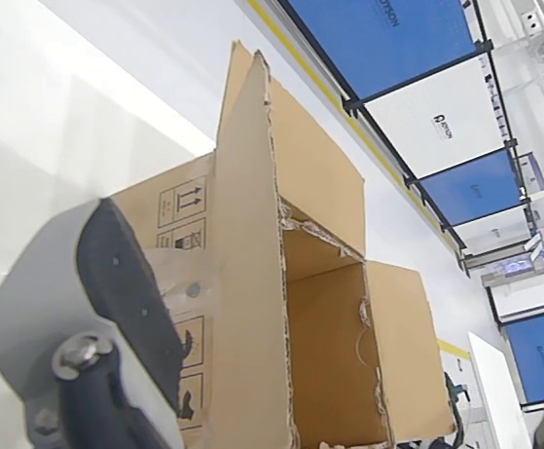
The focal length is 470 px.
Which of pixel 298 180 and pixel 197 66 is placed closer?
pixel 298 180

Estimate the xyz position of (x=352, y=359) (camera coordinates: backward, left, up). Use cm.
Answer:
(-57.0, -10.0, -16.8)

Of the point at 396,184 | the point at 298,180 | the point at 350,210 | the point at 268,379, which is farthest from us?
the point at 396,184

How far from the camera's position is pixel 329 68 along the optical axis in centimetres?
311.7

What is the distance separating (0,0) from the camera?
1.499 feet

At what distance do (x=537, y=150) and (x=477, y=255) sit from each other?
165.8 cm

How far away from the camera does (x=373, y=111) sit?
3489mm

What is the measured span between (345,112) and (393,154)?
0.828 meters

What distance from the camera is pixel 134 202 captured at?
0.422 metres

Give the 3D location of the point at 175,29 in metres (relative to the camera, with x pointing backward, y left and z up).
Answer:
(-1.860, 0.373, 0.758)

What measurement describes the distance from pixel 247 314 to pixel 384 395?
354 mm

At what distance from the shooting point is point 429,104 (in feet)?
11.194

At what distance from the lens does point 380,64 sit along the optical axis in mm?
3067

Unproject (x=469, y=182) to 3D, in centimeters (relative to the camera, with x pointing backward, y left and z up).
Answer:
(-435.5, -194.3, 41.2)

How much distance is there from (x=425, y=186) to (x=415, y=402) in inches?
163.36

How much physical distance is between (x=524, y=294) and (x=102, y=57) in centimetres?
635.6

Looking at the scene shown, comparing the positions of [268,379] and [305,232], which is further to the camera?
[305,232]

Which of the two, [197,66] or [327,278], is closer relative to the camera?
[327,278]

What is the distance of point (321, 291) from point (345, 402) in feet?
0.485

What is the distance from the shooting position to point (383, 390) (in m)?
0.537

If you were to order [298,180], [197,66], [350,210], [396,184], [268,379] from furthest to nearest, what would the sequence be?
[396,184]
[197,66]
[350,210]
[298,180]
[268,379]

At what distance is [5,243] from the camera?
397mm

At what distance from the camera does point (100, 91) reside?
0.534 meters
